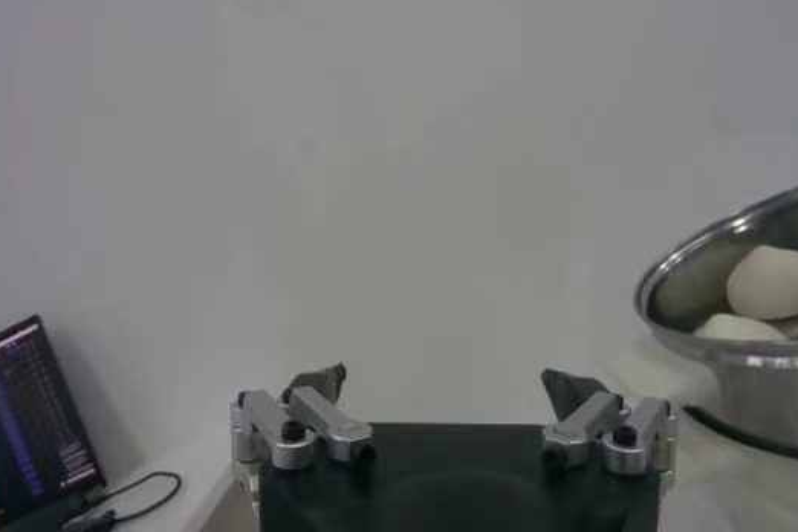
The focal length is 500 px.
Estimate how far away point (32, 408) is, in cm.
67.9
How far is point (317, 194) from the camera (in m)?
0.662
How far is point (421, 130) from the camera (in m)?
0.646
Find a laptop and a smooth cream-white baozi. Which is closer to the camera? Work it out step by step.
Laptop: pixel (17, 470), depth ≈ 68.5 cm
Smooth cream-white baozi: pixel (778, 285), depth ≈ 41.5 cm
Comparison: 41.5 < 68.5
Closer: smooth cream-white baozi
